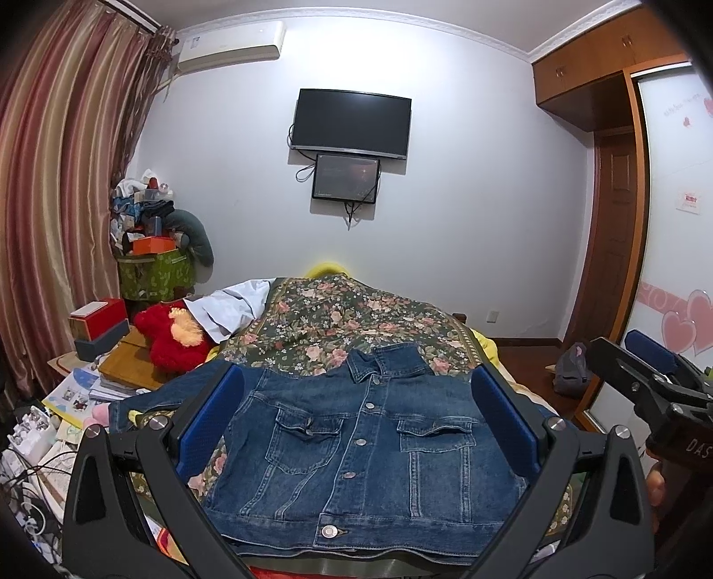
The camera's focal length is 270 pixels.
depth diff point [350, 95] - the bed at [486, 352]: 0.68m
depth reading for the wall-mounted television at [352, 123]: 1.51m
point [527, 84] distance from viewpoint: 1.45m
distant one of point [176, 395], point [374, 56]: Point [374, 56]
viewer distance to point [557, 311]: 2.01m
